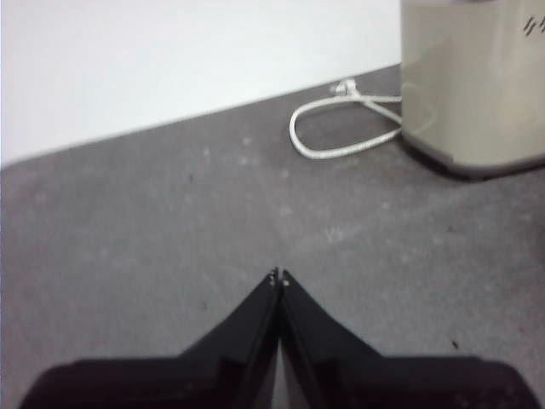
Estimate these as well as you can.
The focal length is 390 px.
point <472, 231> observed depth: 33.3 cm
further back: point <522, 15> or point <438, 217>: Point <438, 217>
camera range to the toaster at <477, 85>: 33.7 cm
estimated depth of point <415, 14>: 37.6 cm
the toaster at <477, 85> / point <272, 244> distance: 22.9 cm
